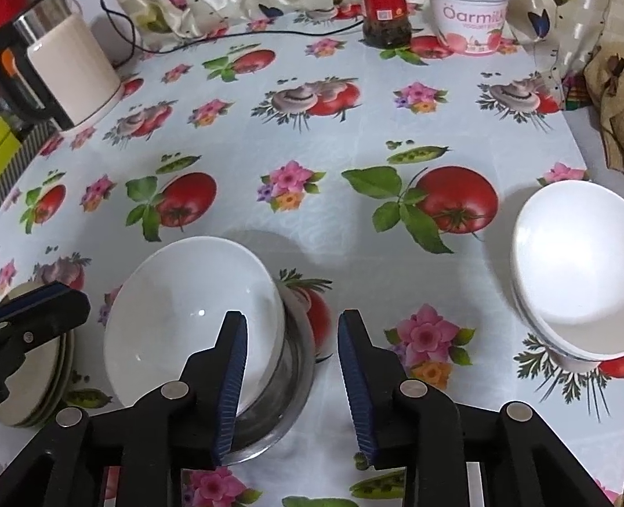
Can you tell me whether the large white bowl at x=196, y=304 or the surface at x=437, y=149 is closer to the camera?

the large white bowl at x=196, y=304

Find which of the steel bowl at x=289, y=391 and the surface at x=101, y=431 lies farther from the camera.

the steel bowl at x=289, y=391

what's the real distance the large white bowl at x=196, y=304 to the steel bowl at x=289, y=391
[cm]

approx. 7.9 centimeters

